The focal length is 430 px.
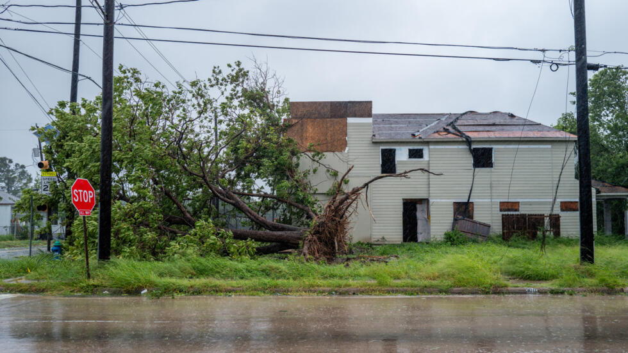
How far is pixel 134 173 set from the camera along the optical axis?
1225 centimetres

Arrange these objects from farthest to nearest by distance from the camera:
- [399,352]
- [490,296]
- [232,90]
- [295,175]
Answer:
[232,90] > [295,175] > [490,296] > [399,352]

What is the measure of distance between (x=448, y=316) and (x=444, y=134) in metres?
14.6

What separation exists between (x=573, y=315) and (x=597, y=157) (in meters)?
21.9

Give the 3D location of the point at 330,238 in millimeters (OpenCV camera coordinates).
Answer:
(486, 1828, 12734)

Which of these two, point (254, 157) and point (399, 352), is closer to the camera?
point (399, 352)

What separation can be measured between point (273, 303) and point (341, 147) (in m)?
12.6

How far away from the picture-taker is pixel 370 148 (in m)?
20.3

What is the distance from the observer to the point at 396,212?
20125 mm

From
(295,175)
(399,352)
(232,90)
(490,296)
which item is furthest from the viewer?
(232,90)

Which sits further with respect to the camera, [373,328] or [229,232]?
[229,232]

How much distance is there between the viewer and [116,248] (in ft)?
39.2

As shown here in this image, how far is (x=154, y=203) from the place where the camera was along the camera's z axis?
12.9m

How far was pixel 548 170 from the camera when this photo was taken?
791 inches

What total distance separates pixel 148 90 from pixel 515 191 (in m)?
16.4

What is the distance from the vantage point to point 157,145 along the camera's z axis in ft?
42.2

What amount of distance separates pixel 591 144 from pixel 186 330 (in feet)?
93.4

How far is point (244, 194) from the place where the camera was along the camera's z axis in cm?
1611

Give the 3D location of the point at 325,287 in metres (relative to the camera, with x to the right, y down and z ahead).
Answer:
(0.25, 2.45, 9.42)

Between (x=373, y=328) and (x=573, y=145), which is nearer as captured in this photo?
(x=373, y=328)

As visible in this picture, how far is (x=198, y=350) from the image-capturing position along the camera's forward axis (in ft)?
17.5

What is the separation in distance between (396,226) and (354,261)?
838 centimetres

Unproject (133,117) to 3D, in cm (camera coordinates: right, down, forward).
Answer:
(-560, -183, 1330)
